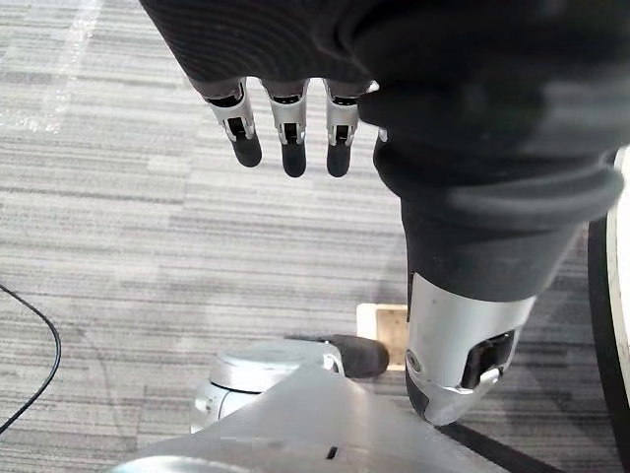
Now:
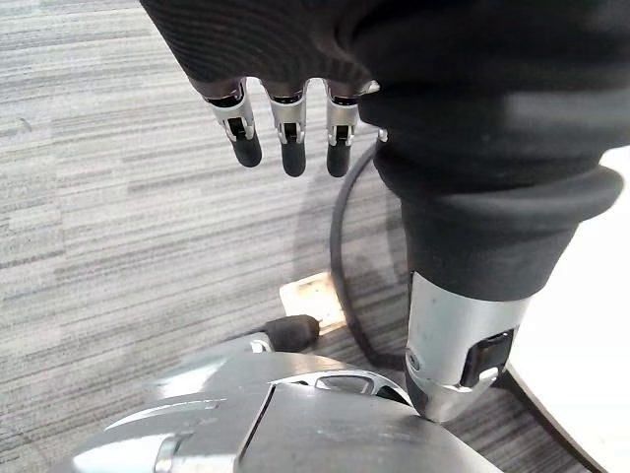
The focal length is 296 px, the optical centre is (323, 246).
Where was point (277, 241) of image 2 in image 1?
[369, 256]
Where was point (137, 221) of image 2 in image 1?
[249, 194]
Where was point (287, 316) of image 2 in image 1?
[358, 336]
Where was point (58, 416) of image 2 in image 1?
[131, 345]
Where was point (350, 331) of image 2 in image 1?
hidden
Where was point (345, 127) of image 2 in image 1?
on the gripper
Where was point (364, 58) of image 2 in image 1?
on the gripper
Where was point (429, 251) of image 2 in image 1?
on the gripper
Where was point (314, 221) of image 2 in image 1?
hidden
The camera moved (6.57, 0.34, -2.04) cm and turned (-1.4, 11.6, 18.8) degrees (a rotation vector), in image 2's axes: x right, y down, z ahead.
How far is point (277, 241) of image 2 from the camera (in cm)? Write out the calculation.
Match in image 1: (369, 256)
Lens distortion: small
With the camera's turn undone = (369, 256) rotated by (1.4, -11.6, -18.8) degrees = (309, 243)
Parallax in x = 309 - 277 = 32 px
Pixels from centre = 309 - 323 = -14 px
Depth = (focal length × move right - pixels from centre × move ahead) / parallax = (296 × 6.57 - (-14) × (-2.04)) / 32 = (1944.72 - 28.56) / 32 = 1916.16 / 32 = 59.9 cm
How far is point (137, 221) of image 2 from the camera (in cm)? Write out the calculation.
Match in image 1: (249, 194)
Lens distortion: small
With the camera's turn undone = (249, 194) rotated by (1.4, -11.6, -18.8) degrees = (166, 221)
Parallax in x = 166 - 137 = 29 px
Pixels from centre = 166 - 323 = -157 px
Depth = (focal length × move right - pixels from centre × move ahead) / parallax = (296 × 6.57 - (-157) × (-2.04)) / 29 = (1944.72 - 320.28) / 29 = 1624.44 / 29 = 56.0 cm
